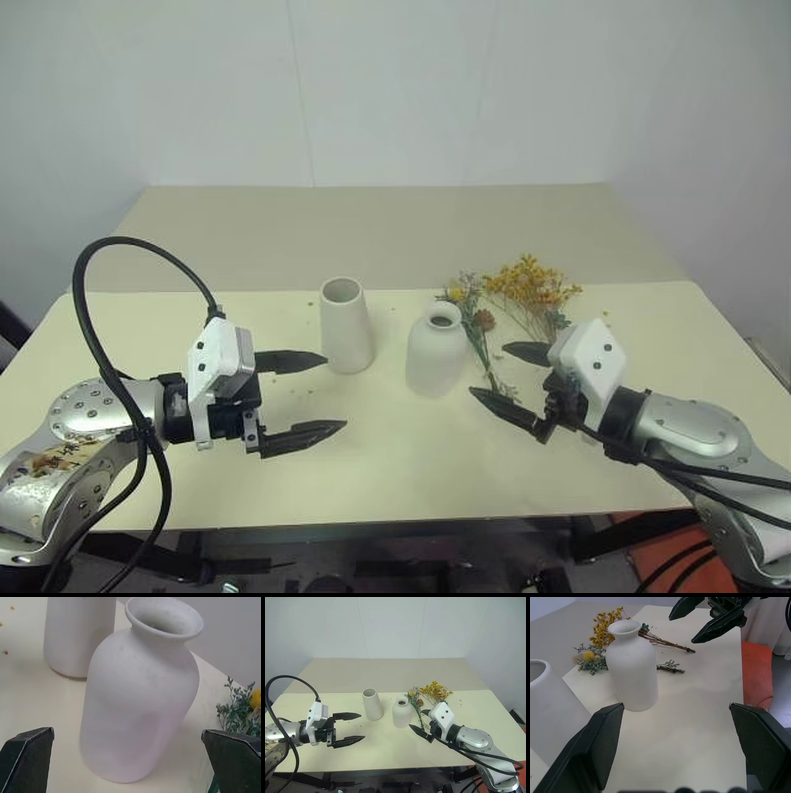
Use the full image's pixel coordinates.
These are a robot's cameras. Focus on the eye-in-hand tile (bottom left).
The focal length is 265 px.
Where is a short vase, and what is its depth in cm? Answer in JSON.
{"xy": [138, 691], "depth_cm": 17.2}
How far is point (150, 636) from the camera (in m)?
0.163
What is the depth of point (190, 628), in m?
0.172
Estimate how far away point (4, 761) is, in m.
0.068
